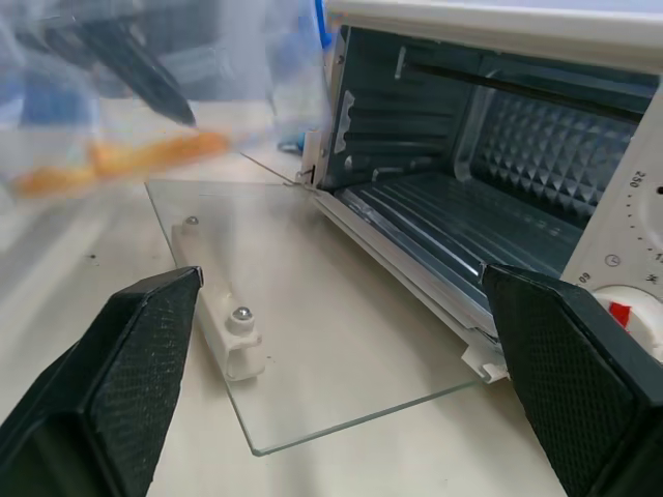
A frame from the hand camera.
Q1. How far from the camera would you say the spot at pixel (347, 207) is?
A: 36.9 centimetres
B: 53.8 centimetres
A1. A

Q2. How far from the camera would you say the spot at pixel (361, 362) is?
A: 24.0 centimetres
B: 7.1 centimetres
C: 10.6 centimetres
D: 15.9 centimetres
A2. A

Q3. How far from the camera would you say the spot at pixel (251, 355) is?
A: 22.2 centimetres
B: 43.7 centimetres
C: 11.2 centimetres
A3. A

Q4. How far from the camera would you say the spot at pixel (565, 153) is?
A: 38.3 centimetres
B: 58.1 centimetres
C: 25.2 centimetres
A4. A

